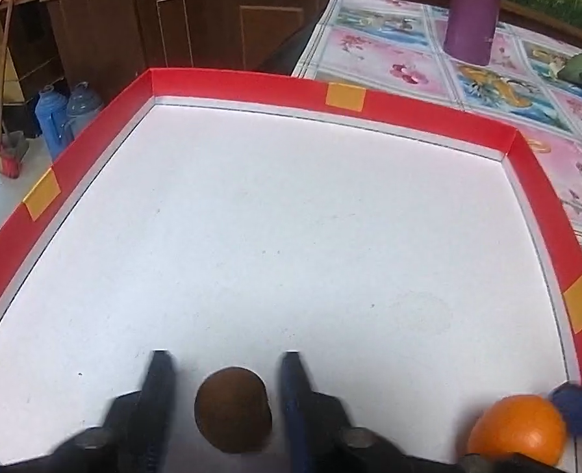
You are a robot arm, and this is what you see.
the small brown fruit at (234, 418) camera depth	4 inches
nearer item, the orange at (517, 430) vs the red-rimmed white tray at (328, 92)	the orange
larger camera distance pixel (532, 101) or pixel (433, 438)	pixel (532, 101)
